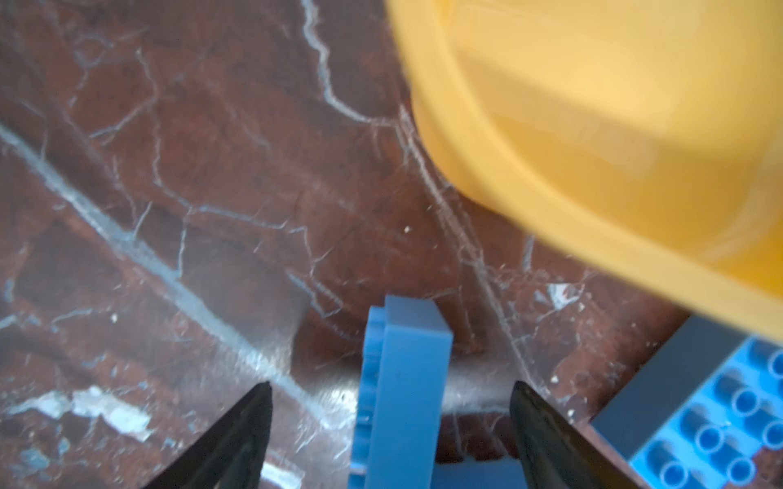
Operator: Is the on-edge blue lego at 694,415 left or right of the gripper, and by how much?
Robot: right by 10.5 centimetres
